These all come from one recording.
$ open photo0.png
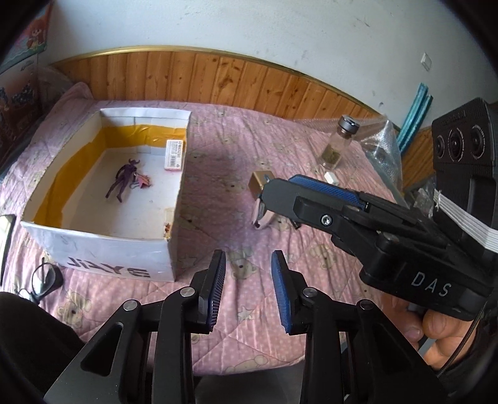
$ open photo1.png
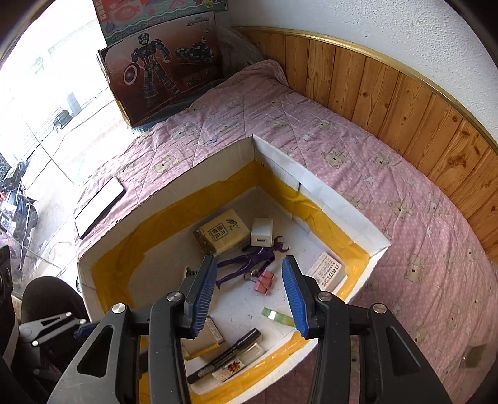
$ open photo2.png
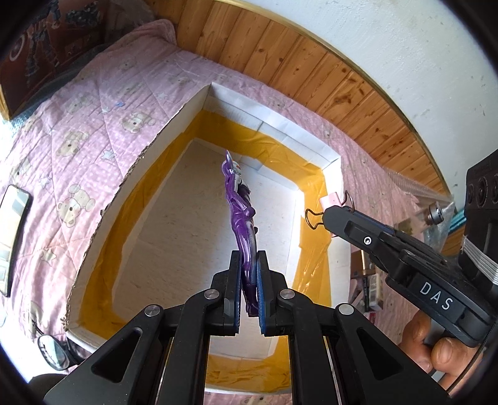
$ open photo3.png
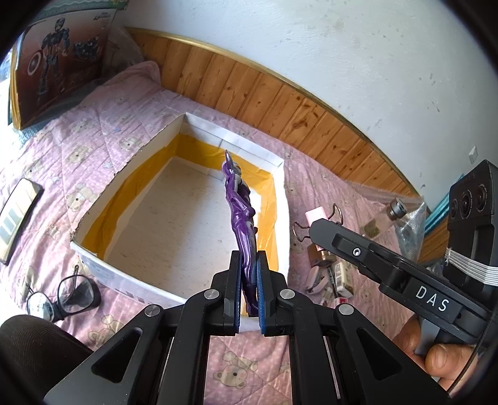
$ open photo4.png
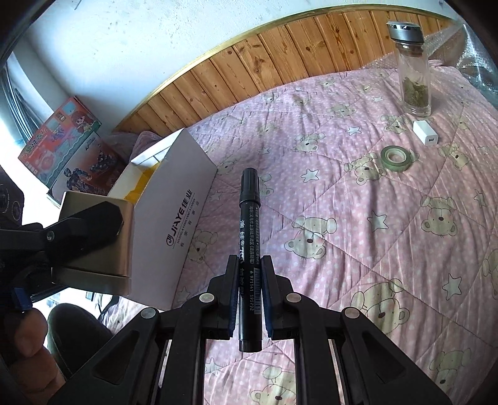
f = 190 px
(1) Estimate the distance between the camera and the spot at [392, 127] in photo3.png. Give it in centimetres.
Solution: Approx. 57 centimetres.
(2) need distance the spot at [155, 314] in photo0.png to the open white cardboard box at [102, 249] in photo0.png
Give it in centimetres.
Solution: Approx. 15 centimetres.
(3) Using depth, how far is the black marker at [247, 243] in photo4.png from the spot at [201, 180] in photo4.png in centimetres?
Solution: Approx. 27 centimetres.
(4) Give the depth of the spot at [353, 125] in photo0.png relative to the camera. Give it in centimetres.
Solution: Approx. 47 centimetres.
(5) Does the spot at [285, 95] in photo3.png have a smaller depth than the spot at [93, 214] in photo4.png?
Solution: No.
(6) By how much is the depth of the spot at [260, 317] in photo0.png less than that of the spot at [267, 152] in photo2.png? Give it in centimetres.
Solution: 5 centimetres.
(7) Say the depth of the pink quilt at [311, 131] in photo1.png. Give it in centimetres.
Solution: Approx. 43 centimetres.
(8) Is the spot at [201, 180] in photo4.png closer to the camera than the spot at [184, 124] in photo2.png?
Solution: No.
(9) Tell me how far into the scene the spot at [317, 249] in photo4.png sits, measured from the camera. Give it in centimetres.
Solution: Approx. 21 centimetres.
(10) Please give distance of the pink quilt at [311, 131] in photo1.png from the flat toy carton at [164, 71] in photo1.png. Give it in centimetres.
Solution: Approx. 54 centimetres.
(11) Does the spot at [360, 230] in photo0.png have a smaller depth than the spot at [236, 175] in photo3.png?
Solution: Yes.
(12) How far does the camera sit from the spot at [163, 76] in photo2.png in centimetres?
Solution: Approx. 36 centimetres.
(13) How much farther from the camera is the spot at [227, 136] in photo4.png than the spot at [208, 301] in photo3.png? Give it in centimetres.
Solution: 42 centimetres.
